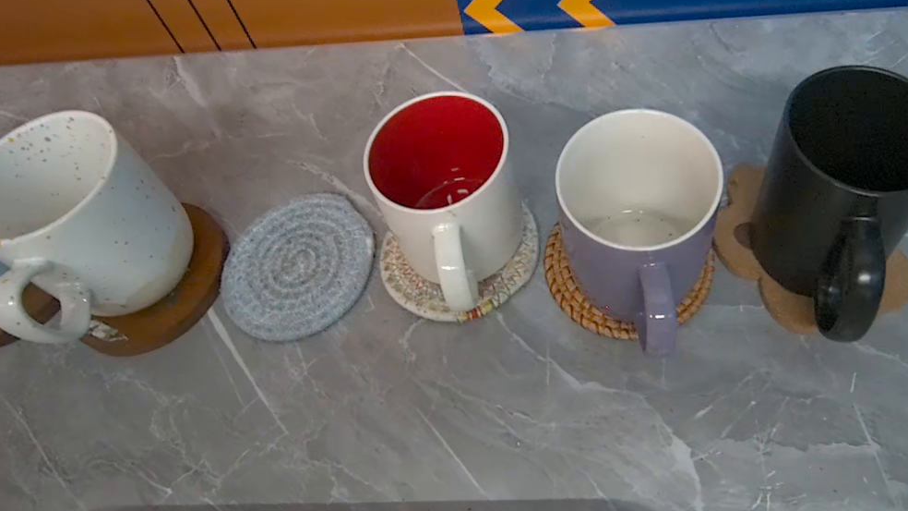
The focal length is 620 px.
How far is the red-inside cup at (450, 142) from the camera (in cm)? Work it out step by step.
True size ~ 8.1 cm
Edge pixels: (375, 185), (497, 117)
Apparent size = sqrt((497 - 375)**2 + (185 - 117)**2) = 140 px
Distance from the camera = focal length * true size / apparent size = 620 * 8.1 / 140 = 35.9 cm
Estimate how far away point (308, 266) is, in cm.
42.2
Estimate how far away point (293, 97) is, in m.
0.52
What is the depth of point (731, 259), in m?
0.39
